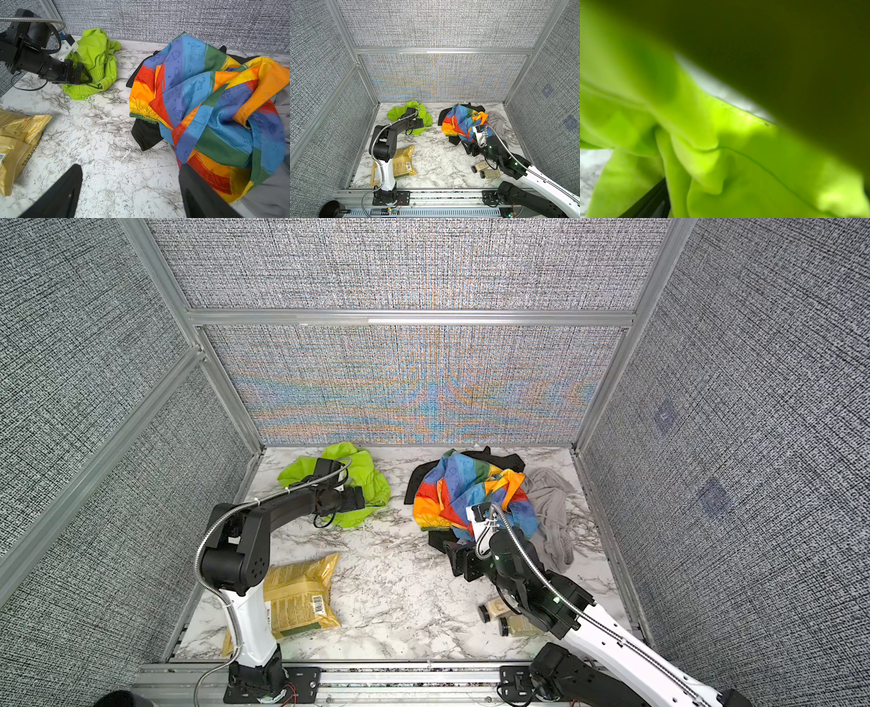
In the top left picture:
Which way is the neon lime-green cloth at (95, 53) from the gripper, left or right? left
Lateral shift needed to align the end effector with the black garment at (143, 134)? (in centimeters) right 3.6
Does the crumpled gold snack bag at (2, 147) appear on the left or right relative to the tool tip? left
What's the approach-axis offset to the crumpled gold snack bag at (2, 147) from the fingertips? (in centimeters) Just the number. 17.7
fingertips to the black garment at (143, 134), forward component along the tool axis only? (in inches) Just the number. 8.0
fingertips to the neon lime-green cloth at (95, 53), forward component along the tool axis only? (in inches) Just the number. 15.8
